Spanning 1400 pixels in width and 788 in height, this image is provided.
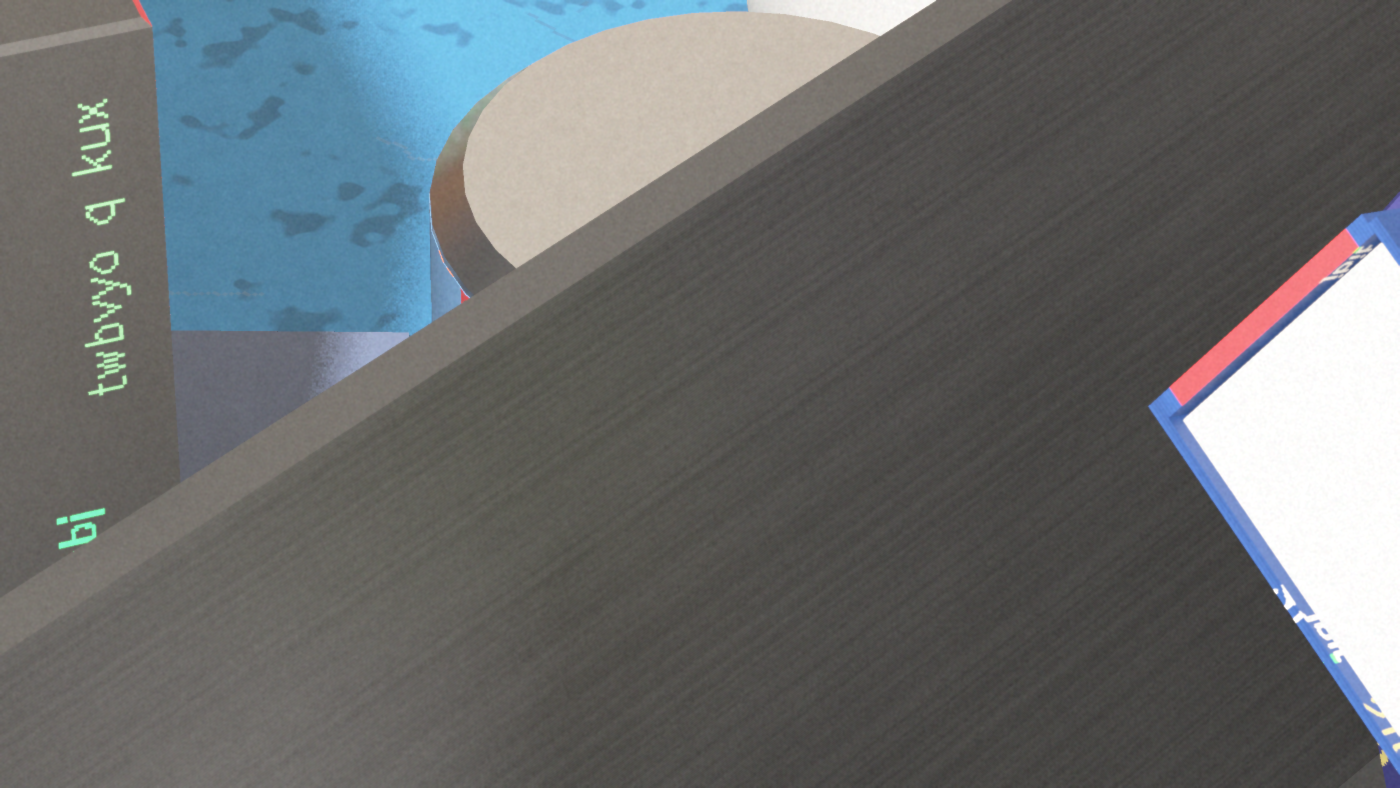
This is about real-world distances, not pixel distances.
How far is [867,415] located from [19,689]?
124 millimetres

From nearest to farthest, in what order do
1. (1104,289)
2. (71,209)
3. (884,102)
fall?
(71,209), (884,102), (1104,289)

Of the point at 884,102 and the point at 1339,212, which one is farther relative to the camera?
the point at 1339,212

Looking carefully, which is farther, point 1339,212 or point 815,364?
point 1339,212

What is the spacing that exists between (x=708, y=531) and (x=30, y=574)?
0.07 metres

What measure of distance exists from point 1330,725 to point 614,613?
0.575 feet

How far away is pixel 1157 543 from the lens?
2.045 ft

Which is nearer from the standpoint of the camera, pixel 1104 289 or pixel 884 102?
pixel 884 102

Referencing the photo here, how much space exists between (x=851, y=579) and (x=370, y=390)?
95 millimetres

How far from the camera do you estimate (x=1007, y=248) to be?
1.854 feet

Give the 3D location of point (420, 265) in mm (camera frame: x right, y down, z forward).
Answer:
(-42, -19, 787)

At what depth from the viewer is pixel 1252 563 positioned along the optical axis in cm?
64.5

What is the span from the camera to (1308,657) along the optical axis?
0.67 metres

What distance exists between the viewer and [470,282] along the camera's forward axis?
1.996ft

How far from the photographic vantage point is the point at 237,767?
49.7cm

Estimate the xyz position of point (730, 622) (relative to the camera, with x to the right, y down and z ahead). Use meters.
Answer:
(0.003, 0.024, 0.555)

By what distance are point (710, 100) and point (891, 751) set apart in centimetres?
8.7

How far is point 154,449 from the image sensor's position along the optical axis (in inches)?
20.49

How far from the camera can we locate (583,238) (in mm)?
510

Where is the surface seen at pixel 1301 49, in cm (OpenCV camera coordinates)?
(6.9, -3.9, 59.6)

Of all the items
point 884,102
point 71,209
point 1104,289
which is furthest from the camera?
point 1104,289

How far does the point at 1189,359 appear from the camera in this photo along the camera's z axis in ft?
2.00

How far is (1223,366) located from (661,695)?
0.11 meters
